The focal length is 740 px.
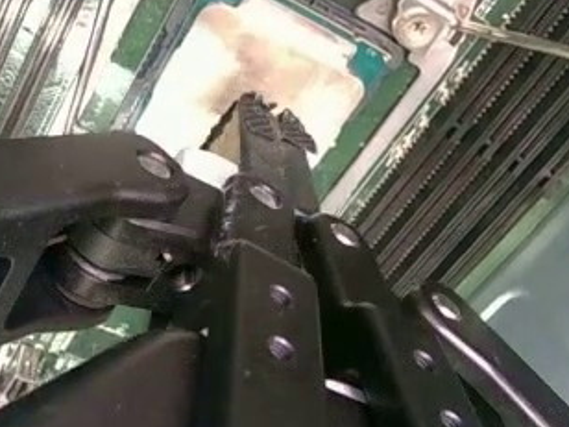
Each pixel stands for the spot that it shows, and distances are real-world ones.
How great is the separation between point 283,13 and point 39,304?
8.6cm

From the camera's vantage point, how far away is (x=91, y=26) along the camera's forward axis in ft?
0.522

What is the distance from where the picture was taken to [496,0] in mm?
169

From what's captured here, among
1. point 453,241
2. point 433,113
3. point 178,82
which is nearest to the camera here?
point 178,82

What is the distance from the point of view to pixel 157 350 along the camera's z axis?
8.1 centimetres

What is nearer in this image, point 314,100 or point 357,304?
point 357,304

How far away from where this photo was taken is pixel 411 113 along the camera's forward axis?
0.182 metres

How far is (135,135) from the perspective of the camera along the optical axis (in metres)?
0.117

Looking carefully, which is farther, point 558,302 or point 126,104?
point 558,302

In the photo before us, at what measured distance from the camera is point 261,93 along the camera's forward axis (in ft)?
0.549

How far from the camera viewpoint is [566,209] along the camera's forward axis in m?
0.203

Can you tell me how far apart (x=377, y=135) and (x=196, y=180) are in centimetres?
7.1

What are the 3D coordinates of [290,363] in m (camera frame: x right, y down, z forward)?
(0.001, 0.016, 0.082)

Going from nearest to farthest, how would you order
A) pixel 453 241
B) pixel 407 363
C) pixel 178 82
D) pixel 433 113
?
pixel 407 363, pixel 178 82, pixel 433 113, pixel 453 241

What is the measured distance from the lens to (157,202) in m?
0.106

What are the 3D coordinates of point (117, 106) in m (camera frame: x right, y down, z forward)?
(-0.040, -0.025, 0.170)

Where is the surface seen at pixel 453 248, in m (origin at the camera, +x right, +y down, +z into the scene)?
(0.046, 0.009, 0.207)

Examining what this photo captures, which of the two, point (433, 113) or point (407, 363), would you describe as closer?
point (407, 363)

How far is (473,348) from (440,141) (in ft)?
0.265

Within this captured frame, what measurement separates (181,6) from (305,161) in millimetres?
44

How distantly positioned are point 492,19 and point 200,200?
0.296 feet

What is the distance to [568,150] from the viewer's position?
193 mm

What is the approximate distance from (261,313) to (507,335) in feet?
0.445
